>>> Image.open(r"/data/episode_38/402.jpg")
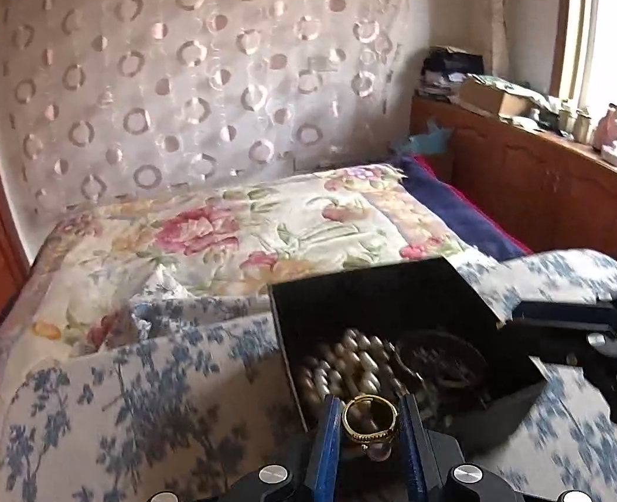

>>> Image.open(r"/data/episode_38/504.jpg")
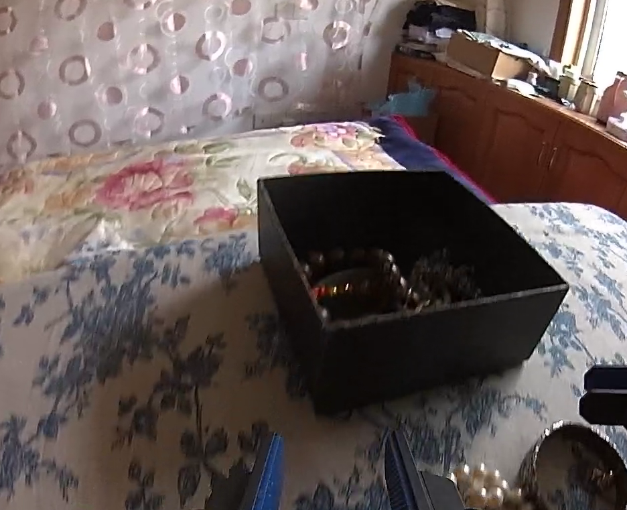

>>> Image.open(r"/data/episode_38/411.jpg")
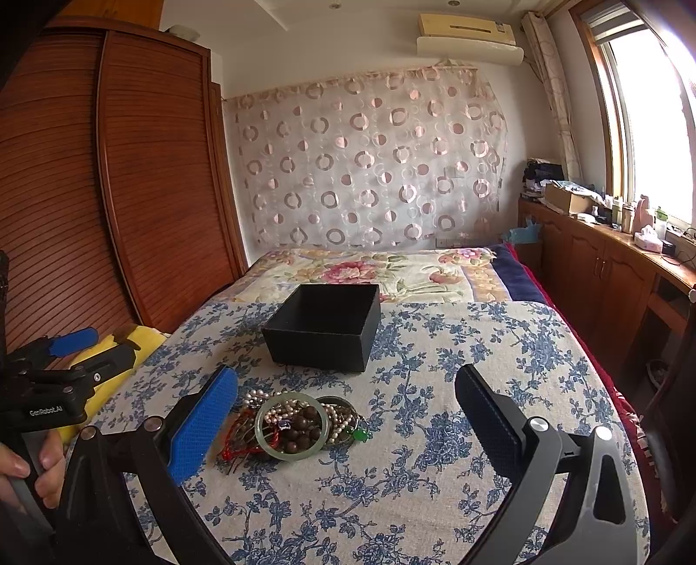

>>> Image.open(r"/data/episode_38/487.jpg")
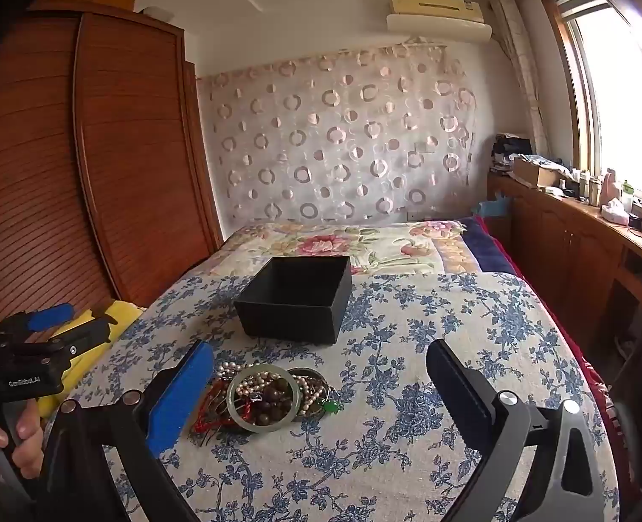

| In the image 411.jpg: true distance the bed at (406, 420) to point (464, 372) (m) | 0.173 |
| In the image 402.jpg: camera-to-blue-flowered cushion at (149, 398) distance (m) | 0.224 |
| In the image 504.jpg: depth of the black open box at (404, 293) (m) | 0.208 |
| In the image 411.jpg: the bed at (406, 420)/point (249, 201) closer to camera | bed at (406, 420) |
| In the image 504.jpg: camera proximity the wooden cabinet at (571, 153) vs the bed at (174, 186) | bed |
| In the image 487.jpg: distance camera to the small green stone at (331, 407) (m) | 0.214 |
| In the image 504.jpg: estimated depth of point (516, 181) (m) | 1.520 |
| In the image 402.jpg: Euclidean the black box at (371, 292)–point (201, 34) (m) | 1.890 |
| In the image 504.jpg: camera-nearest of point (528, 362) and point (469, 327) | point (469, 327) |
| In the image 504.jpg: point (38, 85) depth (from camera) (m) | 1.479 |
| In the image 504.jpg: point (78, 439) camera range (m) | 0.153 |
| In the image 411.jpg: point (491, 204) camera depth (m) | 1.875 |
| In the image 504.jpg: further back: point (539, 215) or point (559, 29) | point (559, 29) |
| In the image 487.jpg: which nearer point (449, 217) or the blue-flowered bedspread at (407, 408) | blue-flowered bedspread at (407, 408) |
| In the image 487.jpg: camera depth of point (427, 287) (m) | 0.380 |
